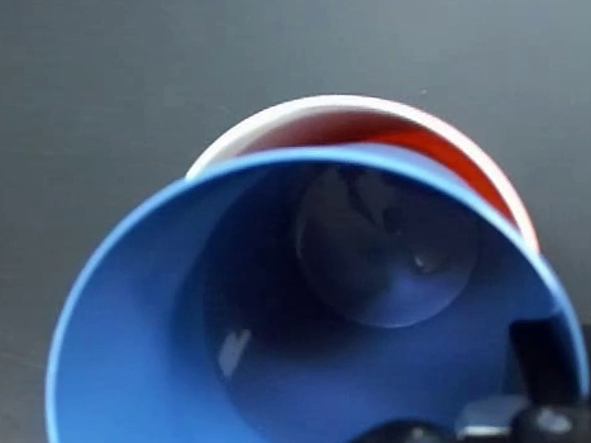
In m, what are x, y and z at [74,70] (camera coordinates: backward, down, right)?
(-0.395, -0.061, -0.089)

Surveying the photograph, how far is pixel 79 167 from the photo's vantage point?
1.310 ft

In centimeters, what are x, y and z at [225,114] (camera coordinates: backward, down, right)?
(-38.1, -4.2, -2.7)

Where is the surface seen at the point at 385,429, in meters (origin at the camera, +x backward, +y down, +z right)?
(-0.119, 0.027, 0.012)

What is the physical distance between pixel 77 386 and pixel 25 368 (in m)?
0.259

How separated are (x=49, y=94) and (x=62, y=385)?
254 millimetres

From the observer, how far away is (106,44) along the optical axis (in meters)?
0.391

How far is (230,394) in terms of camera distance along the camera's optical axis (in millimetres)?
222

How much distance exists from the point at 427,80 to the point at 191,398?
0.193 meters

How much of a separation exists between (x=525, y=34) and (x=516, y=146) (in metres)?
0.042

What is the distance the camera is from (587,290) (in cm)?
35.0

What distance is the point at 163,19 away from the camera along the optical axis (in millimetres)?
384

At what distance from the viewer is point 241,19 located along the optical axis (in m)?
0.376

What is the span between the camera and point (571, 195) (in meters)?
0.348

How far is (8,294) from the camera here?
413mm

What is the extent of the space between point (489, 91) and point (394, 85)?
3.7 cm

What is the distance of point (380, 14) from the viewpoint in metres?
0.361
